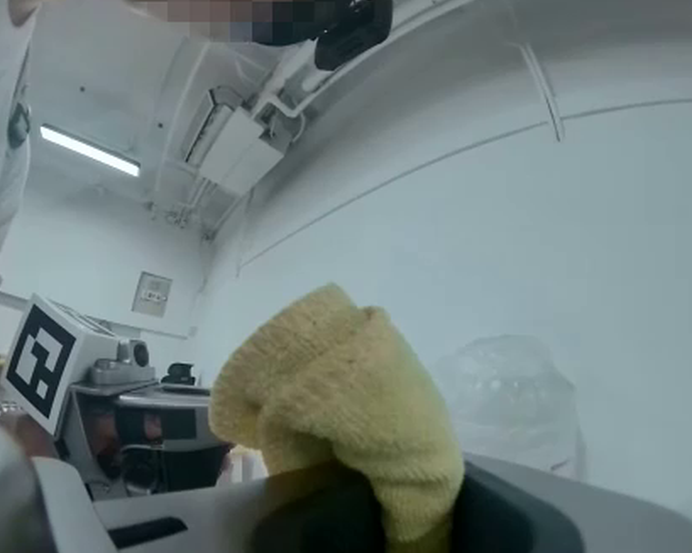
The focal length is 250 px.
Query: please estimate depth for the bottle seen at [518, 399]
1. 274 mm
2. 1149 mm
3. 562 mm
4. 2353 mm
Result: 1
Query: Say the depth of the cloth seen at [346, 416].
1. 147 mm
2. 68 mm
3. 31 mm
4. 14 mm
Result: 2
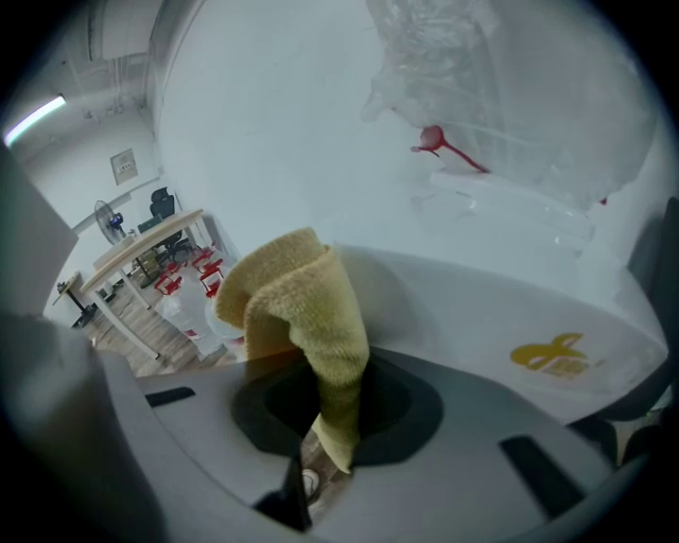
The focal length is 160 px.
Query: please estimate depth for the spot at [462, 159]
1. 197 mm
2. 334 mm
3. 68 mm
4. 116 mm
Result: 1
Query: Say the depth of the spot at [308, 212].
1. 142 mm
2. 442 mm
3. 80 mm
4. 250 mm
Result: 2
